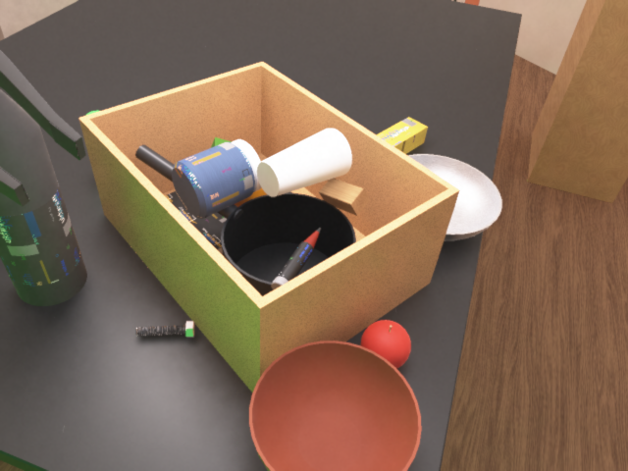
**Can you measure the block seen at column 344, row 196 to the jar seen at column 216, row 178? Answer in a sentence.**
distance from the block seen at column 344, row 196 to the jar seen at column 216, row 178 is roughly 6.5 in

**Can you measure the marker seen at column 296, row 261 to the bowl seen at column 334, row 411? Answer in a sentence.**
distance from the marker seen at column 296, row 261 to the bowl seen at column 334, row 411 is roughly 6.9 in

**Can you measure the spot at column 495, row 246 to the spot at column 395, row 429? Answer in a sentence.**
distance from the spot at column 495, row 246 to the spot at column 395, row 429 is roughly 59.9 in

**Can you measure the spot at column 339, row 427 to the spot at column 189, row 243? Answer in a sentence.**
distance from the spot at column 339, row 427 to the spot at column 189, row 243 is roughly 10.3 in

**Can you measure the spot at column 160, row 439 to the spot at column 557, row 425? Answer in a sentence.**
distance from the spot at column 160, row 439 to the spot at column 557, row 425 is roughly 49.5 in

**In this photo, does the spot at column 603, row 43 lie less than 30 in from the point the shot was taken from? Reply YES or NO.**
NO.

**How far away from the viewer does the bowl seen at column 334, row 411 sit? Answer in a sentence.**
The bowl seen at column 334, row 411 appears at a camera distance of 24.1 in.

